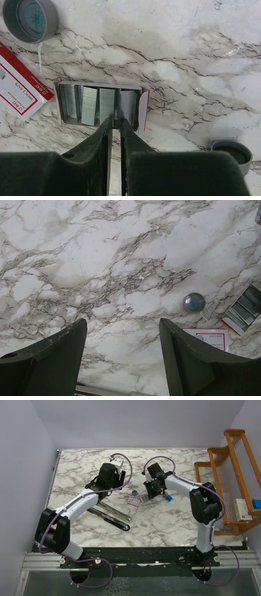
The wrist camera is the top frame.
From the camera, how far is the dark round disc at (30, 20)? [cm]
12.6 cm from the camera.
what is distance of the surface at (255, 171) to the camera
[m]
I'd estimate 0.172 m.
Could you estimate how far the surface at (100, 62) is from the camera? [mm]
I'd estimate 139 mm.
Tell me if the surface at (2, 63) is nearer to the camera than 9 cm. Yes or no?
No
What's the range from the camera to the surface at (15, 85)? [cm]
Roughly 14.4 cm from the viewpoint.
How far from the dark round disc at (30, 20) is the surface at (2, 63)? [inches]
Approximately 1.7 in.
